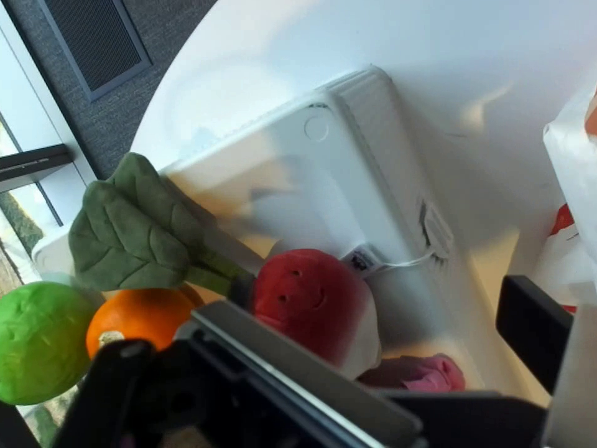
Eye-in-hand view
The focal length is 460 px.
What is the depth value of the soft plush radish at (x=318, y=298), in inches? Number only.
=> 9.1
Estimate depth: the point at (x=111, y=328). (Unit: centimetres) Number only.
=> 27.6
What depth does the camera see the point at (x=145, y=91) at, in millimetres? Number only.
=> 1262
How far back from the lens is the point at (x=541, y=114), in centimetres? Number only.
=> 36.2
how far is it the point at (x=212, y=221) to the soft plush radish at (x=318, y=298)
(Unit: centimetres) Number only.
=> 10.0
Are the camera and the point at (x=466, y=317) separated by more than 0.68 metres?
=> no
